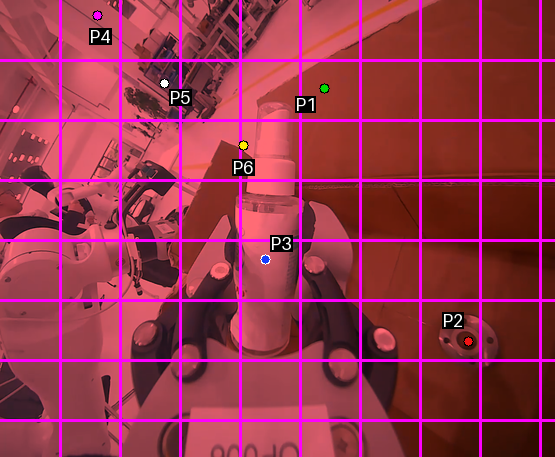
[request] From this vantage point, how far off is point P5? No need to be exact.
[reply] 546 centimeters
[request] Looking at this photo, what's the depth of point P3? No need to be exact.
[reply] 11 centimeters
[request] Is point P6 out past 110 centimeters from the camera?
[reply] yes
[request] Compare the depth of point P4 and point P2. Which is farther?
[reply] point P4
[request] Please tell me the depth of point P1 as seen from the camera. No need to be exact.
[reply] 19 centimeters
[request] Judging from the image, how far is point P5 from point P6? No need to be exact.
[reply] 482 centimeters
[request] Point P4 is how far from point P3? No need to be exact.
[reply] 769 centimeters
